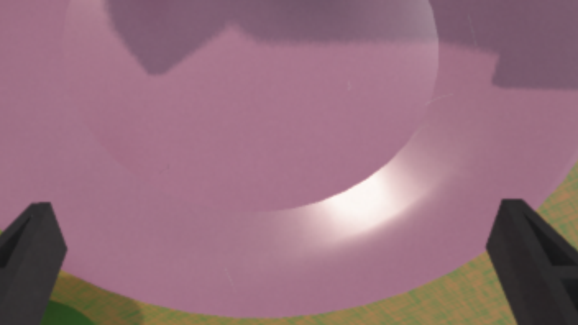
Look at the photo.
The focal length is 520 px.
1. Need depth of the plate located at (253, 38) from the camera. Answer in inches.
6.3 inches
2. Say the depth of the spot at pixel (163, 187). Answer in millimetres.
202 millimetres
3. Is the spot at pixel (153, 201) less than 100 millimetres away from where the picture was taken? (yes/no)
No
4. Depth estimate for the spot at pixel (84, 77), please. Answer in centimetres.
16.9 centimetres
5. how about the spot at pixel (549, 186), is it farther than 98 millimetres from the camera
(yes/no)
Yes
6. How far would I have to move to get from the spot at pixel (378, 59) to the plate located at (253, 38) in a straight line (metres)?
0.041 metres
